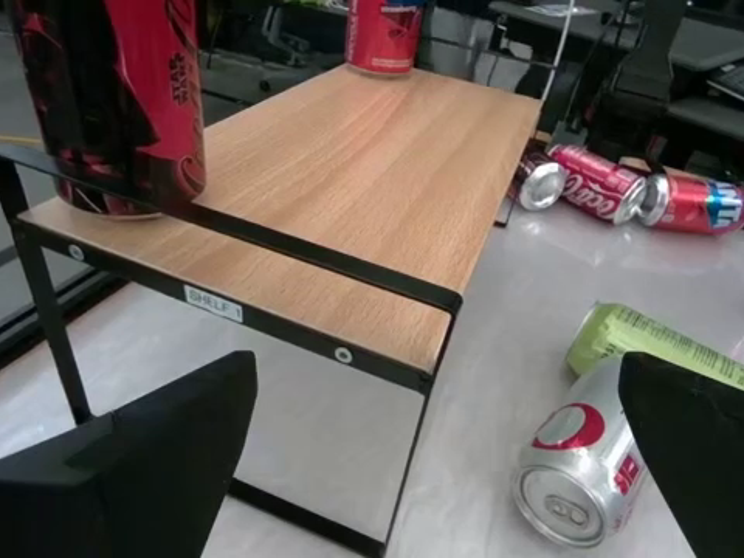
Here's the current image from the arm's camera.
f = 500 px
Work out how far left or right the red can at (375, 44) is from the claw. Maybe 0.9 inches to the left.
Work out how far left or right the green can at (617, 332) is from the claw. Maybe 6.1 inches to the right.
Work out how far left or right the canned beverage at (582, 473) is from the claw. Maybe 3.6 inches to the right.
What depth does the camera see the green can at (617, 332) at? The depth is 14.3 inches.
Seen from my wrist camera, is the red can at (375, 44) above or below my line, and how far? Target offset 4.1 inches up.
